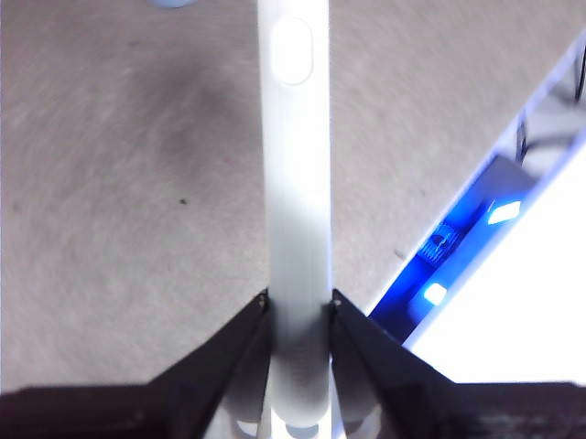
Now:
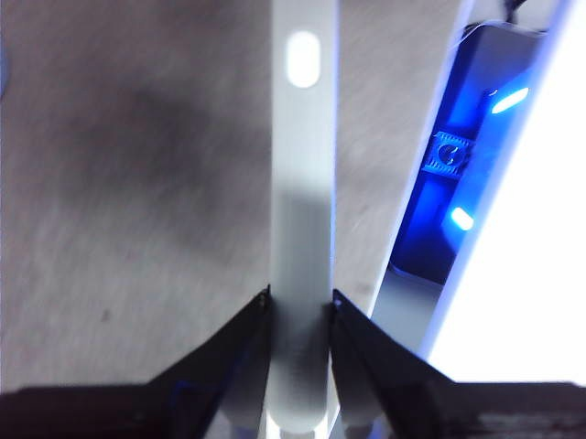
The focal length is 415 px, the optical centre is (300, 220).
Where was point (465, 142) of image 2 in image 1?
[455, 236]
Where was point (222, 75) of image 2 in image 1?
[362, 58]
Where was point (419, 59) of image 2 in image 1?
[505, 103]
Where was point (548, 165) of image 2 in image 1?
[570, 209]
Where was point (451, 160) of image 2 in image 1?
[437, 247]
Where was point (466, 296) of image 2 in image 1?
[481, 287]
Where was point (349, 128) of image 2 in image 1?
[438, 130]
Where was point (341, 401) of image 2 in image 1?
on the gripper
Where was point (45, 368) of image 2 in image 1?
[110, 225]
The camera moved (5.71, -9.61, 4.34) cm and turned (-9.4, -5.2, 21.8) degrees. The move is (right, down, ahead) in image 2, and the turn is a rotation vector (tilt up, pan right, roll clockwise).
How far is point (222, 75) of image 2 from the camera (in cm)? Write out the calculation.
In image 1: (362, 58)
Lens distortion: small
With the camera's turn undone = (362, 58) rotated by (9.4, 5.2, -21.8) degrees = (322, -48)
Shift in y = -48 - 75 = -123 px
Pixels from centre = -48 - 220 = -268 px
Depth = (focal length · move down - pixels from centre · move ahead) / shift = (415 · (-9.61) - (-268) · 4.34) / (-123) = (-3988.15 - (-1163.12)) / (-123) = -2825.03 / (-123) = 23.0 cm
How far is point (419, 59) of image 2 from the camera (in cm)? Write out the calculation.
In image 1: (505, 103)
Lens distortion: small
With the camera's turn undone = (505, 103) rotated by (9.4, 5.2, -21.8) degrees = (492, -68)
Shift in y = -68 - 59 = -127 px
Pixels from centre = -68 - 220 = -288 px
Depth = (focal length · move down - pixels from centre · move ahead) / shift = (415 · (-9.61) - (-288) · 4.34) / (-127) = (-3988.15 - (-1249.92)) / (-127) = -2738.23 / (-127) = 21.6 cm
